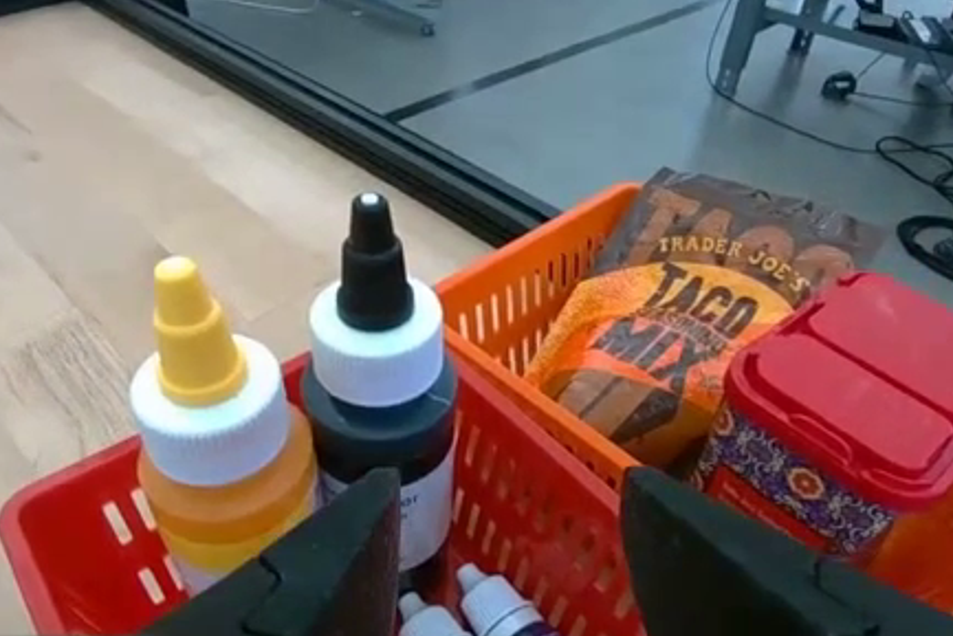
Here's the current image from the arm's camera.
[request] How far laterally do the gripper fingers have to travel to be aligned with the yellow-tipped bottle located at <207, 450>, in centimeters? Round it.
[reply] 5 centimeters to the left.
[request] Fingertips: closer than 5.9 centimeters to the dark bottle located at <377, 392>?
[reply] Yes.
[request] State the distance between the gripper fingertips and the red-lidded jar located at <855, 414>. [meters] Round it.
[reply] 0.08 meters.
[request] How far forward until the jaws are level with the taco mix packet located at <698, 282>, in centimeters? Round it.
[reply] 14 centimeters.
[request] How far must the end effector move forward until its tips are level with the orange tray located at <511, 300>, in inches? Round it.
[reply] 5 inches.
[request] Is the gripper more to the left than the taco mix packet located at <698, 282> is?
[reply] Yes.
